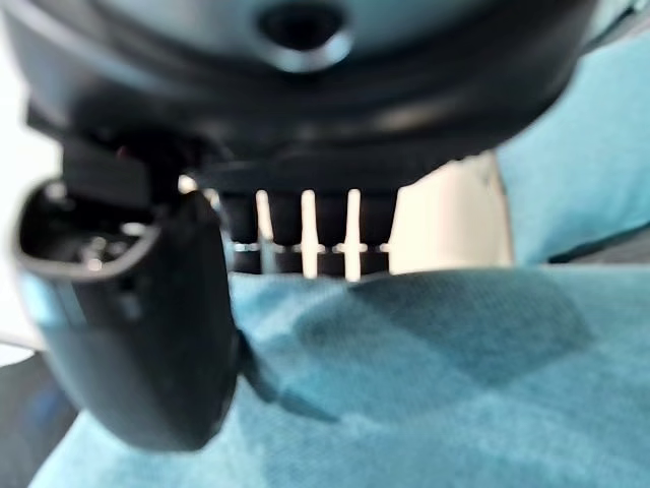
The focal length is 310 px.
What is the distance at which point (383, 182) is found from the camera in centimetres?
8.2

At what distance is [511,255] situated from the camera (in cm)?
48.9

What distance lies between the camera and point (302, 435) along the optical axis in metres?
0.10

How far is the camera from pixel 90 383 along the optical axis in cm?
6.3

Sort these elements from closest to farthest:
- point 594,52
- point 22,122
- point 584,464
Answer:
point 22,122
point 584,464
point 594,52

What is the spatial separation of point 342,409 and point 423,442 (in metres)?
0.03

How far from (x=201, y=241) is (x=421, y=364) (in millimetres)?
78

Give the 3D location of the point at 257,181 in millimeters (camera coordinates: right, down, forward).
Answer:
(-18, -19, 81)

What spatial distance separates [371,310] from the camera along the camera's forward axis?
0.358 ft

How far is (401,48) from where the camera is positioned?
4.4cm

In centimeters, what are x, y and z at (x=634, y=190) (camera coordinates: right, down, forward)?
(44.9, -9.1, 44.2)

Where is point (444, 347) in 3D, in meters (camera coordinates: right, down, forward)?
(0.039, 0.031, 0.101)

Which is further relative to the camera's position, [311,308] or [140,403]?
[311,308]

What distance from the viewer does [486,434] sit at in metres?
0.09

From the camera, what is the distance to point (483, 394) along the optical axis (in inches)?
3.73

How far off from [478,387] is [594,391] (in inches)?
1.23

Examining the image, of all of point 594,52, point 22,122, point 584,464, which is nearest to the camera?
point 22,122

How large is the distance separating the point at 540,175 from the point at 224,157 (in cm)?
59.4

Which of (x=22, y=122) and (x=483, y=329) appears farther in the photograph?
(x=483, y=329)

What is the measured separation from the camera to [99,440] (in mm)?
119

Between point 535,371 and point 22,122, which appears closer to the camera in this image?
point 22,122

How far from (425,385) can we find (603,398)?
0.05 m

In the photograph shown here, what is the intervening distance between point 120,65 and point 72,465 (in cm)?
15.1
